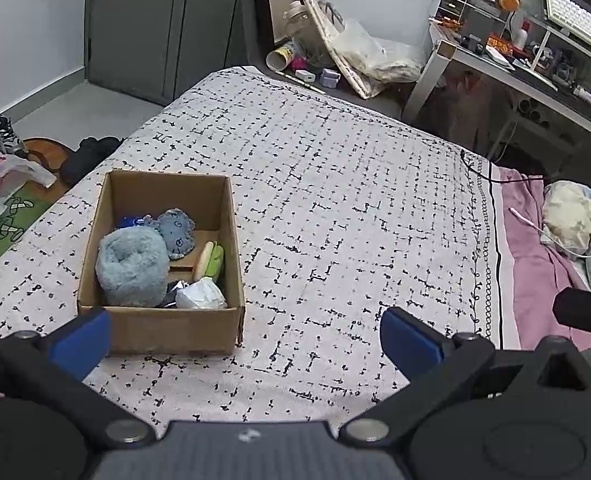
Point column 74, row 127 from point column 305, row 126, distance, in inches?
41.2 in

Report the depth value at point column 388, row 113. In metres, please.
1.039 m

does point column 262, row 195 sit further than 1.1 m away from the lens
no

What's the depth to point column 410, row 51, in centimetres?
108.2 cm

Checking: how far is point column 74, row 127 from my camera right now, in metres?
1.361 m

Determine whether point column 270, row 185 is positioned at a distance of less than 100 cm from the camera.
yes

